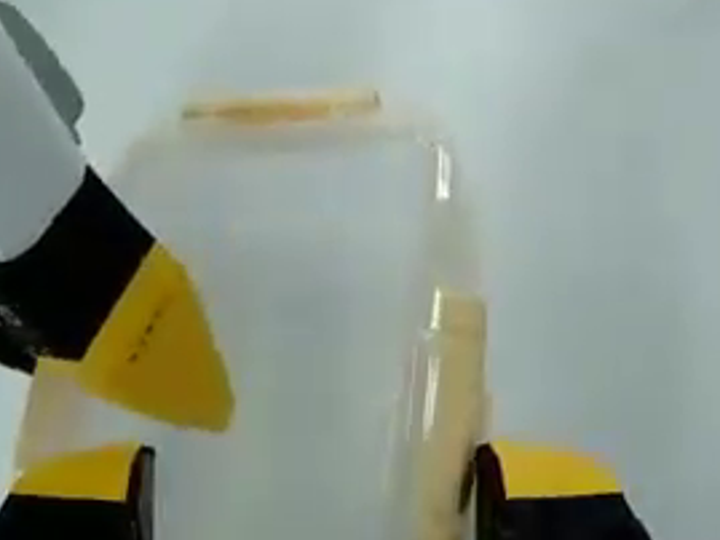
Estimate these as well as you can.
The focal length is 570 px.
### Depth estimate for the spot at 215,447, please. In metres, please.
I'd estimate 0.204 m.

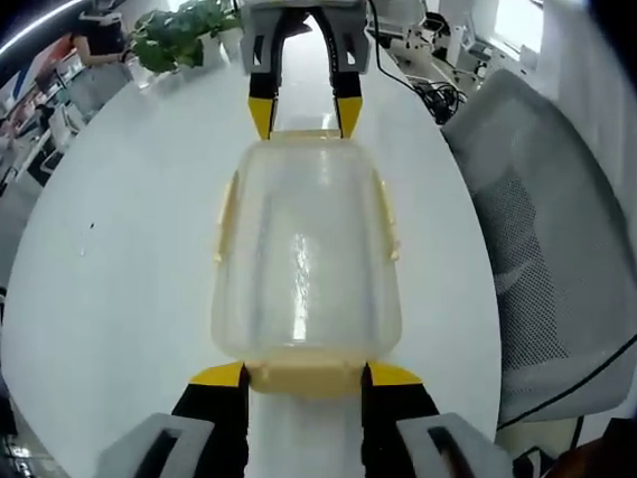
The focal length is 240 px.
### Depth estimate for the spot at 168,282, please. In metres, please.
I'd estimate 0.231 m.

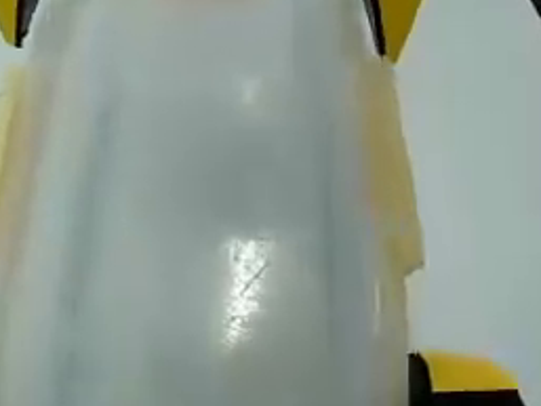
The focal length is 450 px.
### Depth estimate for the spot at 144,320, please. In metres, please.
I'd estimate 0.150 m.

